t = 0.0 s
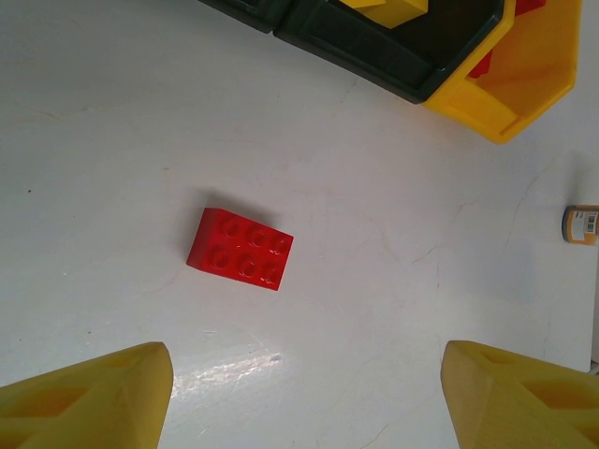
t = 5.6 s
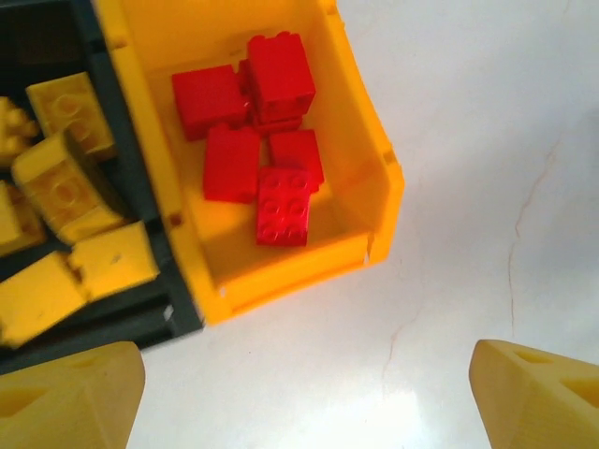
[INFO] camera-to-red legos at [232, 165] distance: 22.4 cm
